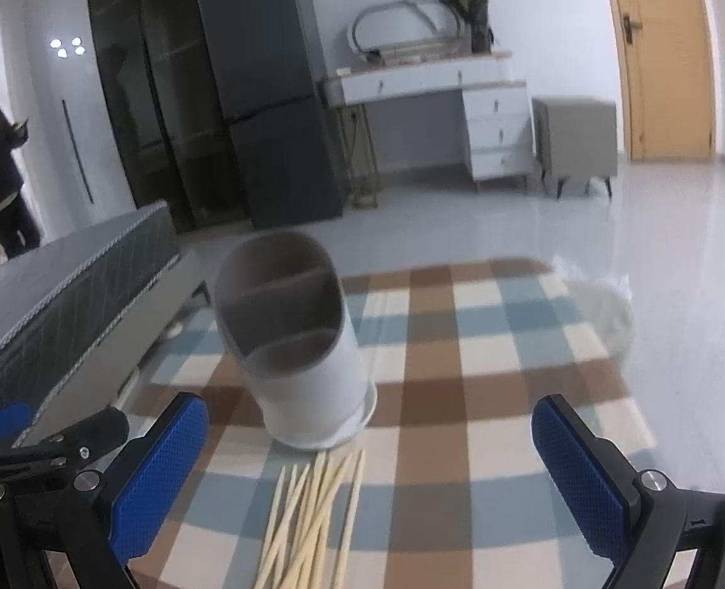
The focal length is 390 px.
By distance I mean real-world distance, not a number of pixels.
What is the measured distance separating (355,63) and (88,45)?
1676 mm

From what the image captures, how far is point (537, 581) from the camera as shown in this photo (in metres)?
0.193

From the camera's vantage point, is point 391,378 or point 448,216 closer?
point 391,378

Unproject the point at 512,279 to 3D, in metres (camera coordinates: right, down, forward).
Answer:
(0.217, -0.021, 0.532)

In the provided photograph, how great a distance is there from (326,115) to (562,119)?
1137 millimetres

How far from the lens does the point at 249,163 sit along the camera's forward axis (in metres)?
1.815

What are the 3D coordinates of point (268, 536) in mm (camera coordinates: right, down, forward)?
(-78, 199, 268)

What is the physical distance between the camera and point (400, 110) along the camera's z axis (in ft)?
6.929

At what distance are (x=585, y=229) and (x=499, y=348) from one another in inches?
49.70

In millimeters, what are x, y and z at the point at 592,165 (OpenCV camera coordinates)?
(1095, -610, 1546)

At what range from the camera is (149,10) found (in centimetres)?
145.6

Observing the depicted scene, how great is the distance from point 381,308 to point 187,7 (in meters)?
2.011

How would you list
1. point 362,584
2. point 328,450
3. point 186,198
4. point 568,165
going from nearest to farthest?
point 362,584
point 328,450
point 568,165
point 186,198

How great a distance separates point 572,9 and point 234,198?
2.345 metres

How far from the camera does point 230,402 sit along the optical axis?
0.428 metres

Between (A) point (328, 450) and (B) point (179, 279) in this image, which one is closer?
(A) point (328, 450)

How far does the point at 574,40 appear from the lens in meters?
1.720

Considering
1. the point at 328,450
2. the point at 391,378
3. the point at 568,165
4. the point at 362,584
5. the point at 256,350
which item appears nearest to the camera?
the point at 362,584

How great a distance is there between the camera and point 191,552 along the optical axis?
25.8 cm

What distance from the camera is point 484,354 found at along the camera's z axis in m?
0.415

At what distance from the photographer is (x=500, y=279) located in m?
0.539

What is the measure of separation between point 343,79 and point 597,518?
6.249ft

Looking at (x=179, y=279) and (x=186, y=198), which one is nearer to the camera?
(x=179, y=279)
